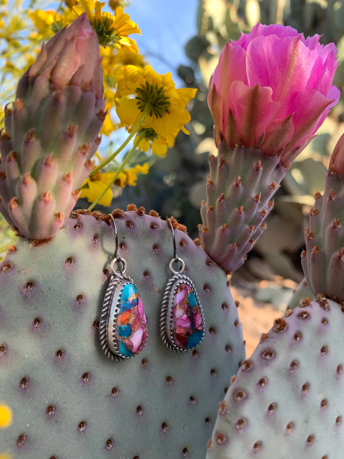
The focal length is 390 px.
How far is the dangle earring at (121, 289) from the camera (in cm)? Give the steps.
Edge pixels: (112, 214), (112, 359)
Real size ≈ 4.0 cm
Size in pixels = 359 - 214 = 145 px
Depth = focal length * real size / size in pixels = 390 * 4.0 / 145 = 10.8 cm
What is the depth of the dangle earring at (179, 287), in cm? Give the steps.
Edge pixels: (170, 219), (170, 349)
Real size ≈ 4.0 cm
Size in pixels = 349 - 219 = 130 px
Depth = focal length * real size / size in pixels = 390 * 4.0 / 130 = 12.0 cm
